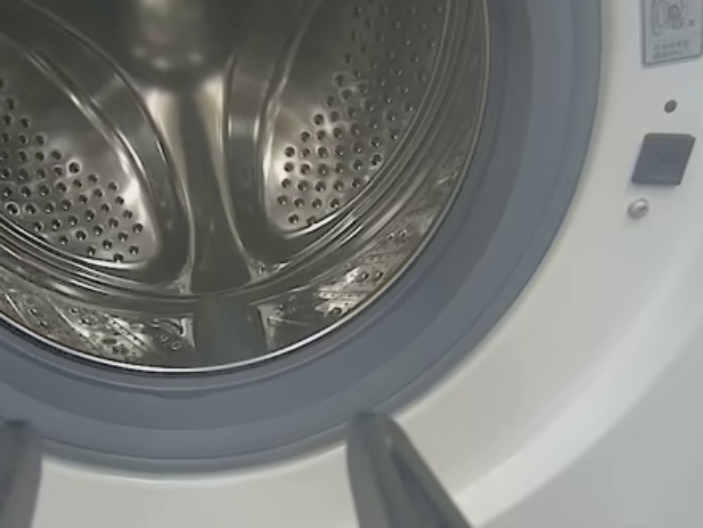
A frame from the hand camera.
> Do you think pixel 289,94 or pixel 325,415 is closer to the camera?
Pixel 325,415.
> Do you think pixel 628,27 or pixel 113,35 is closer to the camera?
Pixel 628,27.
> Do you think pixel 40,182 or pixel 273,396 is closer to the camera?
Pixel 273,396.
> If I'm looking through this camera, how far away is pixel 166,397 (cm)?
Around 38.8 cm.
